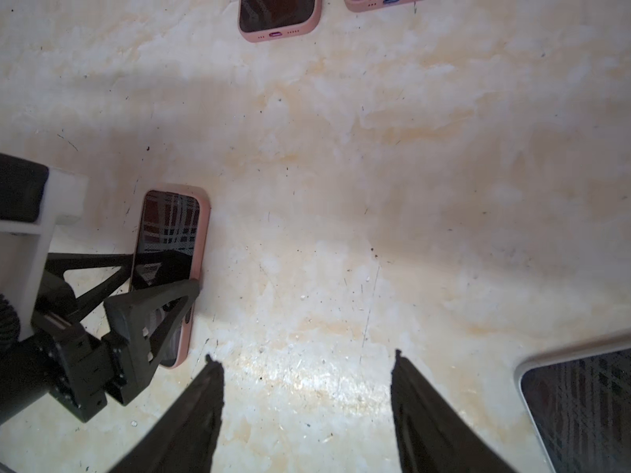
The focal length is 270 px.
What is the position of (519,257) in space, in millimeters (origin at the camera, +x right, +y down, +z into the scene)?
(129, 12, 172)

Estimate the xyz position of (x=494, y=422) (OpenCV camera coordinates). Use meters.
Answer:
(0.113, 0.111, 0.174)

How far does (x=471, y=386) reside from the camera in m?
0.178

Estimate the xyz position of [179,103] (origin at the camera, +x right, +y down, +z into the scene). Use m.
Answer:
(-0.135, -0.124, 0.254)

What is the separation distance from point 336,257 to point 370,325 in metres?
0.052

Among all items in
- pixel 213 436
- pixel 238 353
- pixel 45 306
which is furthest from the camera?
pixel 238 353

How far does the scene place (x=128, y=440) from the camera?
0.853ft

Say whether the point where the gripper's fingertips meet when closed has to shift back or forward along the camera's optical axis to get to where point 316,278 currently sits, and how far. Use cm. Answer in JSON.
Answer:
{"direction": "forward", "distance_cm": 11.4}

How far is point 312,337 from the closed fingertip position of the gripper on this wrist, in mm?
116

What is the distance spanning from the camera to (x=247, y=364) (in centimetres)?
22.4

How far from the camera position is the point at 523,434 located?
0.170 metres

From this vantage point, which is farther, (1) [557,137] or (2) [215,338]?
(2) [215,338]

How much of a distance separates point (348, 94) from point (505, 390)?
22.0 cm

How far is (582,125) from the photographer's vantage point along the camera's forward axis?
6.50 inches

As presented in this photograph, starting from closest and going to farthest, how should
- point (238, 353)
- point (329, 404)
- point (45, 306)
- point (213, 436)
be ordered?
point (213, 436) < point (45, 306) < point (329, 404) < point (238, 353)

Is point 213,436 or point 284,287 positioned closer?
point 213,436

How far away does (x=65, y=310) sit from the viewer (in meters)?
0.167

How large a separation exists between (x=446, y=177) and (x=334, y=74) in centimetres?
11.5

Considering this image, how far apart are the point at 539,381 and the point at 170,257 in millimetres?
283

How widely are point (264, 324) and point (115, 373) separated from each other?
0.103 m

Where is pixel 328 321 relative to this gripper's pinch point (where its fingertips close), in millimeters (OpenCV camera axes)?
(14, 13, 110)

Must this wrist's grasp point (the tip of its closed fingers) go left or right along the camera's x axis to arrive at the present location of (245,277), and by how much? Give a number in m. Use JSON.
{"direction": "left", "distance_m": 0.057}

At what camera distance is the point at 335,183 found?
207 mm

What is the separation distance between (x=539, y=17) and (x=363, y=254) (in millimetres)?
184

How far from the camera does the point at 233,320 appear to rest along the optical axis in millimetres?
230

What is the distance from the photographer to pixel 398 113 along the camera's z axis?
0.642ft
